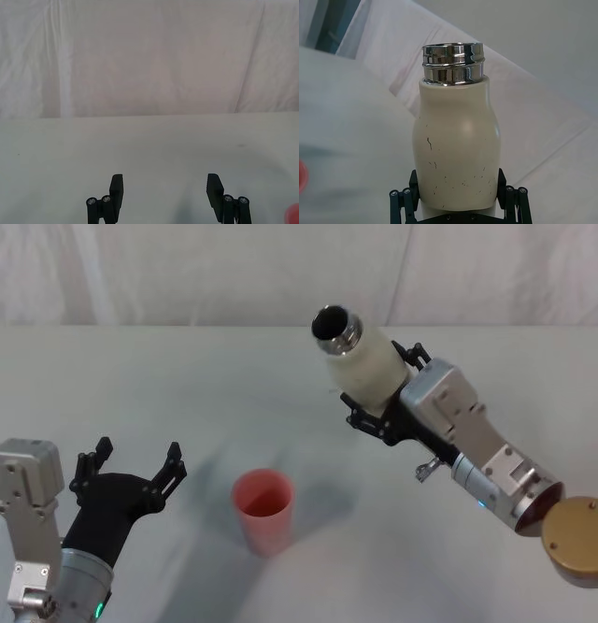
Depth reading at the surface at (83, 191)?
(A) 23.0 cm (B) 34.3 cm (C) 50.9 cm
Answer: B
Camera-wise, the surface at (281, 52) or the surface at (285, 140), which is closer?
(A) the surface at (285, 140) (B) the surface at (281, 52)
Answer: A
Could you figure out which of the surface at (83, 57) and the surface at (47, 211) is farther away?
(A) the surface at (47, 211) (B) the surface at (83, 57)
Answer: B
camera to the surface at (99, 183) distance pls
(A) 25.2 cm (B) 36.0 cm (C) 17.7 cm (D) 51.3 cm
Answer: B
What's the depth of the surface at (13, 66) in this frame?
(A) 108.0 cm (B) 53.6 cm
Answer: B
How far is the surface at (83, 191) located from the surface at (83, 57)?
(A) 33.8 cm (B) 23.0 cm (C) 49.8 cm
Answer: A
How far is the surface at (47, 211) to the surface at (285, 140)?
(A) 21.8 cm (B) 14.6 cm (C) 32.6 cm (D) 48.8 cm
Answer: D
